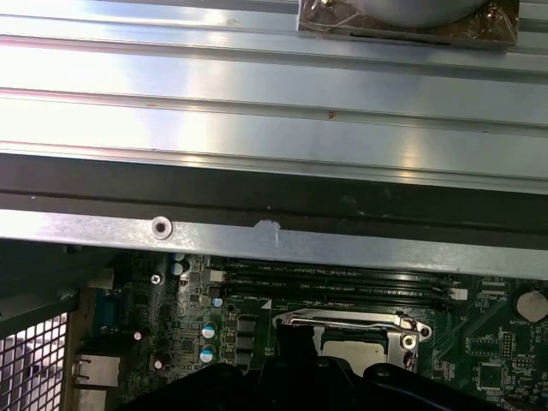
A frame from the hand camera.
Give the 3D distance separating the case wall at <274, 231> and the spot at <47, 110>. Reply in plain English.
The actual distance between the case wall at <274, 231> and the spot at <47, 110> is close to 0.251 m.
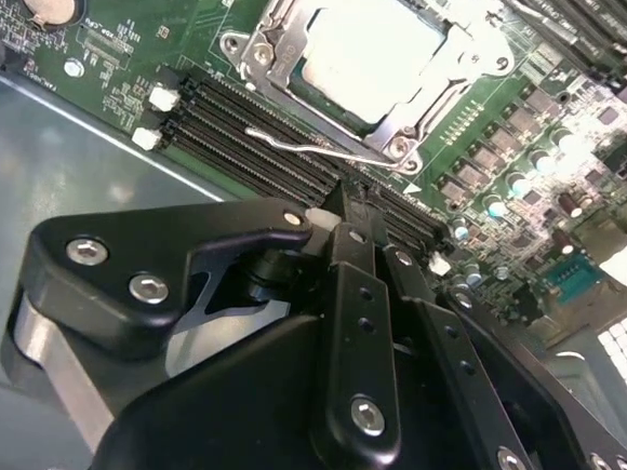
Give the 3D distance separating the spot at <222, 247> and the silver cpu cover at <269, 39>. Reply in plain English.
The actual distance between the spot at <222, 247> and the silver cpu cover at <269, 39> is close to 0.108 m.
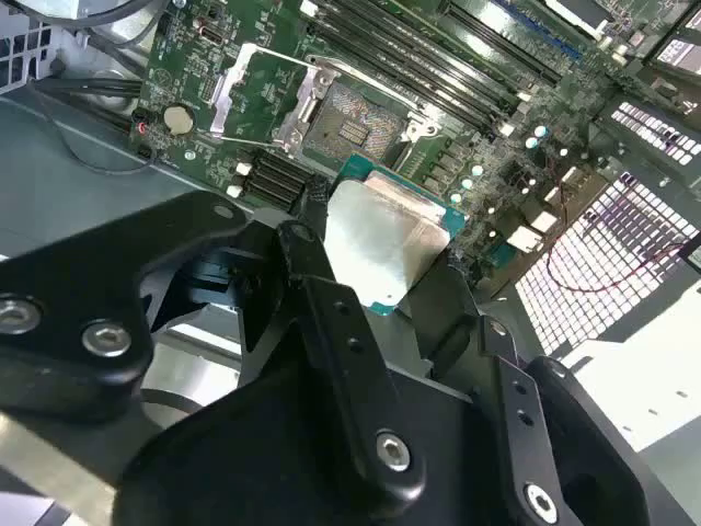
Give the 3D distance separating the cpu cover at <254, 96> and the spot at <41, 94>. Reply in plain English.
The actual distance between the cpu cover at <254, 96> and the spot at <41, 94> is close to 0.146 m.
